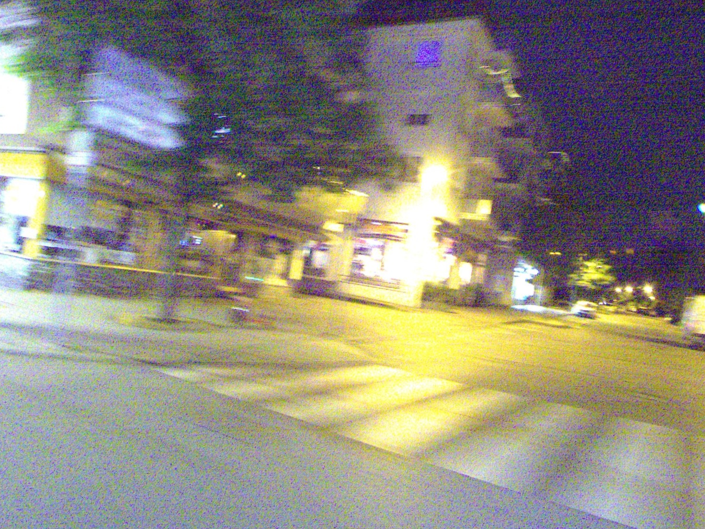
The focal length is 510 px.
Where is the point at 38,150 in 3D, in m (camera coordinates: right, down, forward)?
(-7.28, -2.54, 12.40)

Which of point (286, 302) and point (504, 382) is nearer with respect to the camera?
point (504, 382)

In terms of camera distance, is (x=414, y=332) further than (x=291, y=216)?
No

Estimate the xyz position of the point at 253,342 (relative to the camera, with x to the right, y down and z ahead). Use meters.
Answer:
(-1.82, 1.40, 9.62)

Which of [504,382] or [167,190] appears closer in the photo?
[504,382]

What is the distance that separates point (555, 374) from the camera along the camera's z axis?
10671 millimetres

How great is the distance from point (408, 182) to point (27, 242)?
58.4 feet

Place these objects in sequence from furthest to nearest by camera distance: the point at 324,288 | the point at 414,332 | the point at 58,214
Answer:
1. the point at 324,288
2. the point at 414,332
3. the point at 58,214

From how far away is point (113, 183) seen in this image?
11853 millimetres

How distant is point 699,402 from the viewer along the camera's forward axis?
9.15 m

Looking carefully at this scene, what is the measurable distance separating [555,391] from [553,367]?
3.19 meters

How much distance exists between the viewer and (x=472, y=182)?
1204 inches

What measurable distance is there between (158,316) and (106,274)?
4398 millimetres

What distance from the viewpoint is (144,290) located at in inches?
587

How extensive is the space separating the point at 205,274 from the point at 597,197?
22.0m

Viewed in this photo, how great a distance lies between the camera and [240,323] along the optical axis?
11837 millimetres

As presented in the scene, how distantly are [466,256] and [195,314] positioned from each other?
72.8 feet

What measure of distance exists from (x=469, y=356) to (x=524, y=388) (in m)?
3.44

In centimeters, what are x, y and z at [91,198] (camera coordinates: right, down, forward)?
(-656, -159, 1336)

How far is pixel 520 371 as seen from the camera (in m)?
10.5

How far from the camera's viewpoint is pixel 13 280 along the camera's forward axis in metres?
12.4

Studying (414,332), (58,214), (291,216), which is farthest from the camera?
(291,216)

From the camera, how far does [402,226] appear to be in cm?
2638
